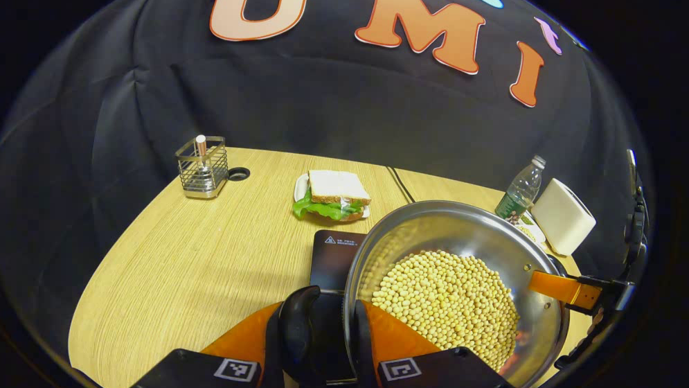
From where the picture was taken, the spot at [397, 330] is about 8.9 cm away.
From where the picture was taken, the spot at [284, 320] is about 9.7 cm away.
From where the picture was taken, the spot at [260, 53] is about 43.8 cm away.
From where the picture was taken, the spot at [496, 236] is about 21.2 cm away.
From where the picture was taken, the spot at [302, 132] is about 59.4 cm away.
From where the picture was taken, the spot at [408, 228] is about 21.2 cm away.
